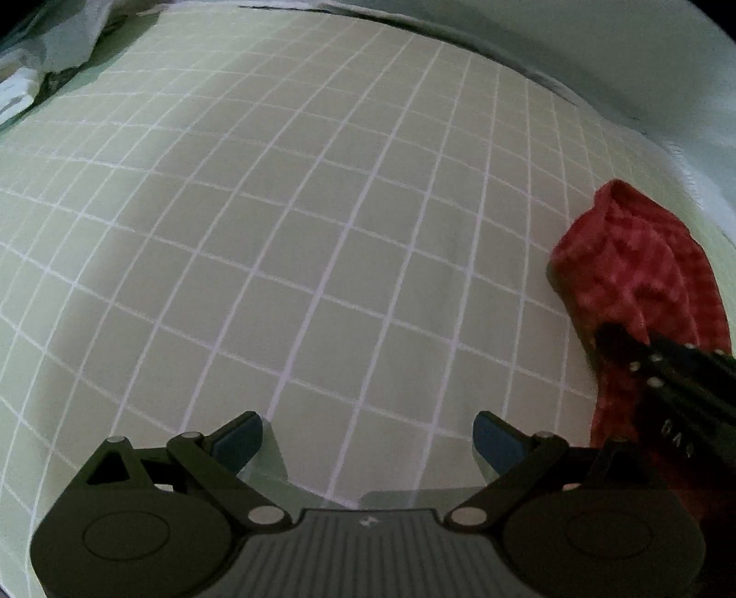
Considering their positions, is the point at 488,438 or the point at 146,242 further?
the point at 146,242

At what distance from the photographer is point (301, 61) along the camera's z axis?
0.266m

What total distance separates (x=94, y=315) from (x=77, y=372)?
0.037m

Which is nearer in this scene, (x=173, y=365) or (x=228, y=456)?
(x=228, y=456)

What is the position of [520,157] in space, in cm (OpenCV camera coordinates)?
(14.0, -14.6, 25.8)

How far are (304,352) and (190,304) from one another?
70 mm

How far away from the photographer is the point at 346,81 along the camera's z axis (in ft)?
0.849

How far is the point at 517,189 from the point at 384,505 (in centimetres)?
24.2

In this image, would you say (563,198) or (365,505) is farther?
(563,198)

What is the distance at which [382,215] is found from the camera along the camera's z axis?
205 millimetres

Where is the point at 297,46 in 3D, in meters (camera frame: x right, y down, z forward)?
(-0.075, -0.301, 0.280)

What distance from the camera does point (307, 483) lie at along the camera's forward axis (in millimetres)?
148

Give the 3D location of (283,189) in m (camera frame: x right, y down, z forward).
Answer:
(-0.053, -0.083, 0.202)

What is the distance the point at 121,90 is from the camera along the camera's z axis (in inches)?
9.19

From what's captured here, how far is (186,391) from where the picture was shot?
0.153 meters

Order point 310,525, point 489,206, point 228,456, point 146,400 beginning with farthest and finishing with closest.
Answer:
point 489,206 > point 146,400 > point 228,456 > point 310,525

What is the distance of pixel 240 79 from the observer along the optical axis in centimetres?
24.4

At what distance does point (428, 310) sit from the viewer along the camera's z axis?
7.38 inches

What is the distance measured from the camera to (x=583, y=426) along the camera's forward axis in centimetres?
17.8

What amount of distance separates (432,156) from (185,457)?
9.70 inches

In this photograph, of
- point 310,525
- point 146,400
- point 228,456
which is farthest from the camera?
point 146,400

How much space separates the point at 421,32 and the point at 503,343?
16.40 inches

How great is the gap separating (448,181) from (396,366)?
141 mm
